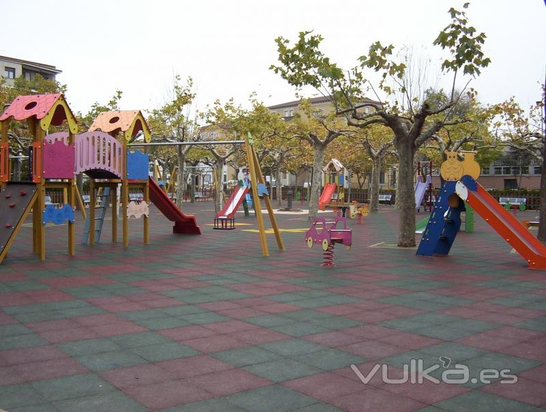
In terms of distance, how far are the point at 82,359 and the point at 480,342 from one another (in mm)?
3895

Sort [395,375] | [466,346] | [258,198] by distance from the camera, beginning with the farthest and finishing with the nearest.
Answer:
[258,198], [466,346], [395,375]

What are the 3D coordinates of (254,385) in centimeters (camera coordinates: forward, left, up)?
(438, 15, -142)

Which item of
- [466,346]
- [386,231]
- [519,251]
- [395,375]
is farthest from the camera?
[386,231]

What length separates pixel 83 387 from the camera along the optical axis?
4301 mm

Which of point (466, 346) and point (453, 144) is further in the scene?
point (453, 144)

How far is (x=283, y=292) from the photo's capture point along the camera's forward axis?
8.34m

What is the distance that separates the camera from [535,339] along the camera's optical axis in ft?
19.0

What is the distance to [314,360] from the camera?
5.03m

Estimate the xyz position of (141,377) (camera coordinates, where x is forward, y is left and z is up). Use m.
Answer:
(4.55, 1.08, -1.41)

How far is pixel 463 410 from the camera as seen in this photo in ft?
12.8

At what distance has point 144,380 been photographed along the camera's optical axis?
449 centimetres

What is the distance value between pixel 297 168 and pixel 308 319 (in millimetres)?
46747

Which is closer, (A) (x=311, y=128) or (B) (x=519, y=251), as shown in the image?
(B) (x=519, y=251)

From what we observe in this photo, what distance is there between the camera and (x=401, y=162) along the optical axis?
14234mm

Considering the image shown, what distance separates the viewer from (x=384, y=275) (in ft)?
32.9

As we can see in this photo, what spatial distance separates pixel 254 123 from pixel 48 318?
17016 mm

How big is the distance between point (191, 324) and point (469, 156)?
330 inches

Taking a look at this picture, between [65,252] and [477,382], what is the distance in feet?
35.1

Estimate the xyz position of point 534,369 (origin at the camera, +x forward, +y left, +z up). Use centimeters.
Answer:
(480, -227, -142)

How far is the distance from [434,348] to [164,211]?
1323cm

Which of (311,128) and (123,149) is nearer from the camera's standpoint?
(123,149)

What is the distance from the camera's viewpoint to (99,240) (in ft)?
51.8
